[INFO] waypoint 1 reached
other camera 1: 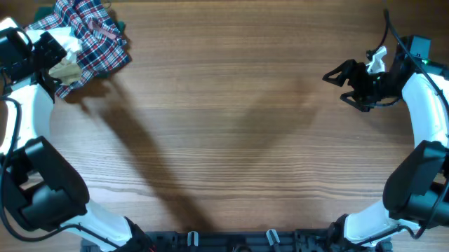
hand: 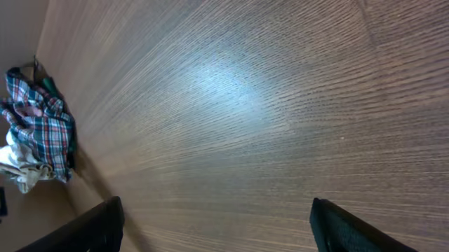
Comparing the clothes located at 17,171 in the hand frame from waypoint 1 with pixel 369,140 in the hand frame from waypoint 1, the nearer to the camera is pixel 369,140 in the hand frame from waypoint 1.
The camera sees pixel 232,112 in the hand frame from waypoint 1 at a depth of 24.1 centimeters.
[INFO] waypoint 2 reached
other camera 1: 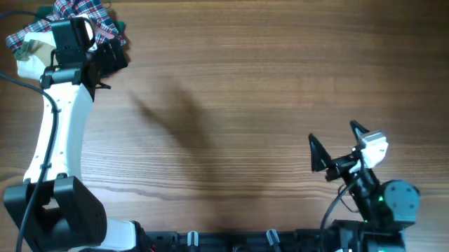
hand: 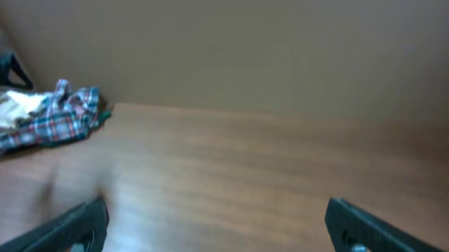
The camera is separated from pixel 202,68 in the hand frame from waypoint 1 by 24.9 centimeters.
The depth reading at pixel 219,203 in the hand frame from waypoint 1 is 30.0 centimeters.
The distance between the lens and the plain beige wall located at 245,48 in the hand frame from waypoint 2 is 56.4 centimeters.
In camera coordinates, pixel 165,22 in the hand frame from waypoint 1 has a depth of 26.4 centimeters.
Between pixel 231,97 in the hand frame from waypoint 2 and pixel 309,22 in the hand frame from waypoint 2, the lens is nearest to pixel 309,22 in the hand frame from waypoint 2.
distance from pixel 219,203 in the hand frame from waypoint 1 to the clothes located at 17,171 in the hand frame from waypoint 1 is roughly 57.3 centimeters
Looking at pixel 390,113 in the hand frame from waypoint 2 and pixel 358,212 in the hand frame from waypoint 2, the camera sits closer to pixel 358,212 in the hand frame from waypoint 2.
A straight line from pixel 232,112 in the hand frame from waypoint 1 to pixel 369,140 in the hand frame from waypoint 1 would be 12.5 centimeters long.
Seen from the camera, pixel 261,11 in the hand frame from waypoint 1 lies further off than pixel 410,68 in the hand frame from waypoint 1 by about 4.8 centimeters.
